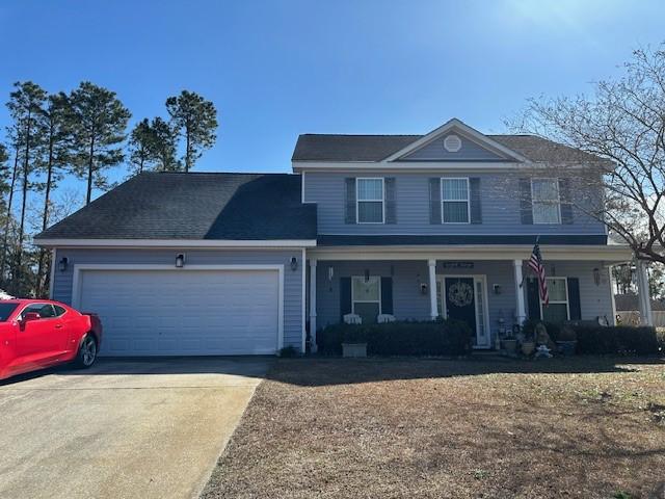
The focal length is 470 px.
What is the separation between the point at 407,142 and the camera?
1612 centimetres

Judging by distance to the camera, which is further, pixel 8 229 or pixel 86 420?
pixel 8 229

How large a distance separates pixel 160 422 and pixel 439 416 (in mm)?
3161

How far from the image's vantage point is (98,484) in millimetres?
3742

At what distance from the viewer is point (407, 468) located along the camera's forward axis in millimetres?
3906

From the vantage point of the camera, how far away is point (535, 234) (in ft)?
45.6

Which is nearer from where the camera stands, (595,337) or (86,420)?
(86,420)

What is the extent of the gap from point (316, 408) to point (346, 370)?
2.88m

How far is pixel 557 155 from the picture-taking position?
9.16m

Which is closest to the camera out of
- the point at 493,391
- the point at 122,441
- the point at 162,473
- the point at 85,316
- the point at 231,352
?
the point at 162,473

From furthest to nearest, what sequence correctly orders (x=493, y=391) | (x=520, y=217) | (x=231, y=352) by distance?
(x=520, y=217) → (x=231, y=352) → (x=493, y=391)

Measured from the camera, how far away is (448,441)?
4586 millimetres

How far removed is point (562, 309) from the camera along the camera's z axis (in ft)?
45.6

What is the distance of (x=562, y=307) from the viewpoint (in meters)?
13.9

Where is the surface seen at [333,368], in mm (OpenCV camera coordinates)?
(10, 2250, 8898)

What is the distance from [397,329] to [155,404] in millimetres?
6543

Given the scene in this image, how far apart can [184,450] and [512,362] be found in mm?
7818

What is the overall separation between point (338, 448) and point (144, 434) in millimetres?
2055

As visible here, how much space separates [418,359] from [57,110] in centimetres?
2412

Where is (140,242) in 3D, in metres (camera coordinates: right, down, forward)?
(-4.58, -0.16, 11.24)

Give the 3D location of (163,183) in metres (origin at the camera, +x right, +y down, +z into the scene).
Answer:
(-5.31, -2.08, 14.80)

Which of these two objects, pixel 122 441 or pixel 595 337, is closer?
pixel 122 441

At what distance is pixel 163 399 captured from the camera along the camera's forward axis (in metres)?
6.23
